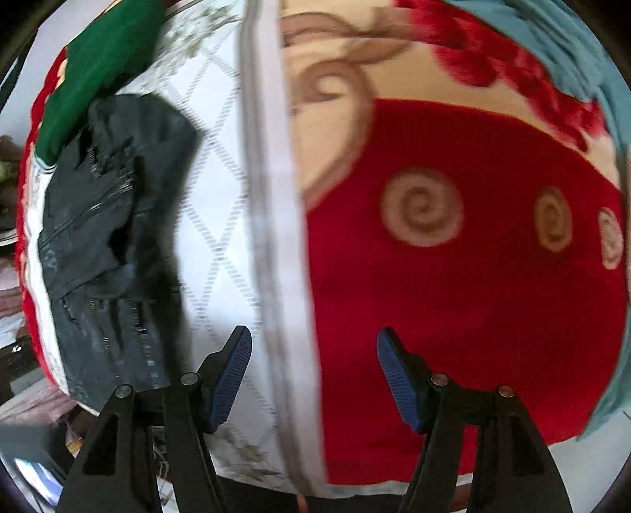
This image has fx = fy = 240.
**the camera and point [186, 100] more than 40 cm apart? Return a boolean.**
False

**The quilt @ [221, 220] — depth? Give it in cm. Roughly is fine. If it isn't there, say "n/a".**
Roughly 20 cm

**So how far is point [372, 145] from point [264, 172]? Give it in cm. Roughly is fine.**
Roughly 9 cm

